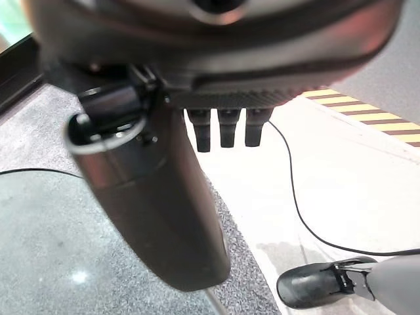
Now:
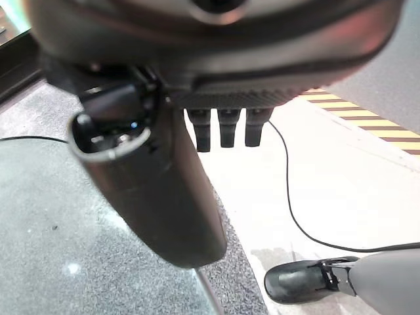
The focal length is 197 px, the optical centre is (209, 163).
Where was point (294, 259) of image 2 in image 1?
[304, 261]
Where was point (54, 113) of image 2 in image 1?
[50, 126]
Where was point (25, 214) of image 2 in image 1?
[29, 232]
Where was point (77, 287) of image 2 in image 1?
[88, 304]
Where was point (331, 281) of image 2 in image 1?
[344, 283]
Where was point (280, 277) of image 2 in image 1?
[293, 282]
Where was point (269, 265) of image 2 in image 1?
[280, 270]
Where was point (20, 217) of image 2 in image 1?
[24, 235]
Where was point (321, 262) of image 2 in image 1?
[334, 264]
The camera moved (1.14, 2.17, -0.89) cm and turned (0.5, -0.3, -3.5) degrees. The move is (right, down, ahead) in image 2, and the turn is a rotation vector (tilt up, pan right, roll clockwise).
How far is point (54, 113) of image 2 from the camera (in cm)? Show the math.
Same point in image 1: (50, 126)
Lens distortion: small
Without the rotation = (50, 126) rotated by (-0.5, 0.3, 3.5) degrees = (54, 118)
Disparity in y = 118 - 113 = 5 px, too small to triangulate
Estimated depth ≈ 79.3 cm
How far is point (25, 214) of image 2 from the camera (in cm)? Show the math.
Same point in image 1: (29, 232)
Lens distortion: small
Without the rotation = (29, 232) rotated by (-0.5, 0.3, 3.5) degrees = (26, 223)
Disparity in y = 223 - 214 = 9 px, too small to triangulate
Estimated depth ≈ 55.3 cm
